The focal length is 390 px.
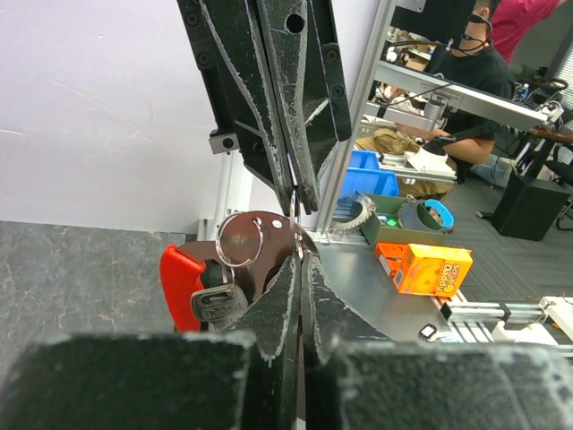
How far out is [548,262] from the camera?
2.666 m

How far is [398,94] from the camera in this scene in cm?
91.6

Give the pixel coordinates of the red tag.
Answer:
(180, 285)

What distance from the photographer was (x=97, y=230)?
2.672ft

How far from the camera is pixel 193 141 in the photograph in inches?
31.36

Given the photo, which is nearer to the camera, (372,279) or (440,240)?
(372,279)

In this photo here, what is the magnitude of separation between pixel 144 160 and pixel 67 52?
22.9cm

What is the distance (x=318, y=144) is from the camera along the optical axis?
20.1 centimetres

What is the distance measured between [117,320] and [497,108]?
0.870 metres

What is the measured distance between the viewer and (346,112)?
8.19 inches

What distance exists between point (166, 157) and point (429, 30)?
2.088ft

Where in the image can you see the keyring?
(240,240)

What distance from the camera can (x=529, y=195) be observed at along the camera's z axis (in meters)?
2.766

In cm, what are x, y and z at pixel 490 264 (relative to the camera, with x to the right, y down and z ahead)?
(134.3, 32.8, 247.2)

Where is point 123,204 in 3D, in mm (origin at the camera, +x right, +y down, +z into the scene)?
(-353, -22, 855)

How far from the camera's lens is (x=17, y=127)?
745 millimetres

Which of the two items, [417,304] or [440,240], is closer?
[417,304]

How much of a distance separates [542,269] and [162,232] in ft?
8.712

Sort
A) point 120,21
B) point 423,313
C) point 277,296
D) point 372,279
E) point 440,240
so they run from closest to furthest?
point 277,296
point 120,21
point 423,313
point 372,279
point 440,240
